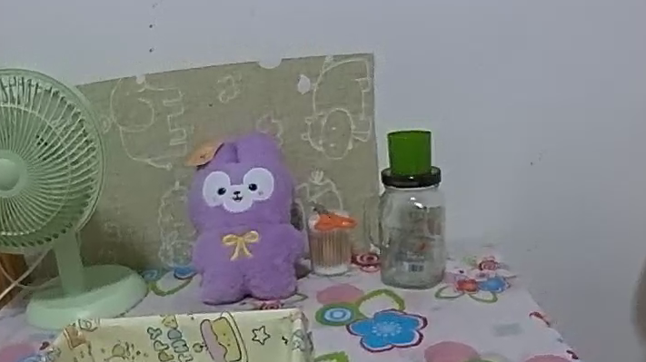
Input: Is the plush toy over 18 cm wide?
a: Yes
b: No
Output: b
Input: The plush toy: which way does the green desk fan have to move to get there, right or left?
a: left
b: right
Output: b
